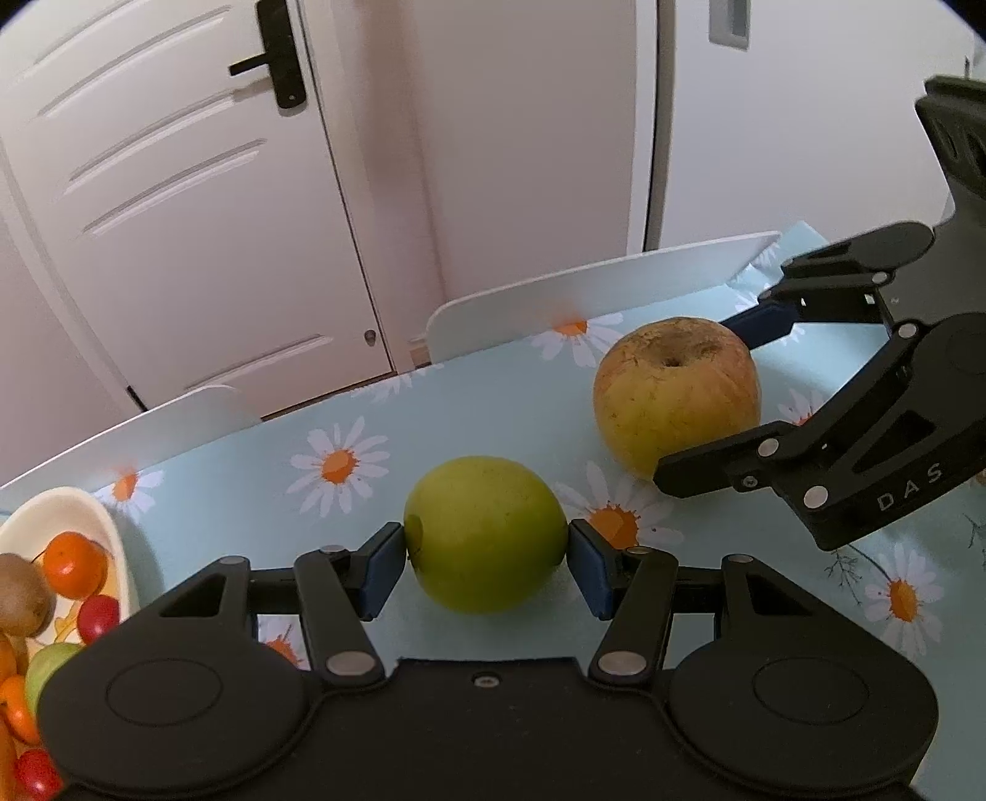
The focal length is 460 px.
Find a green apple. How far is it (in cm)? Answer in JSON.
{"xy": [484, 527], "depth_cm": 13.0}
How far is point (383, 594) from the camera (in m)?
0.120
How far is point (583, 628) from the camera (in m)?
0.161
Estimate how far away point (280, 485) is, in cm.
21.4
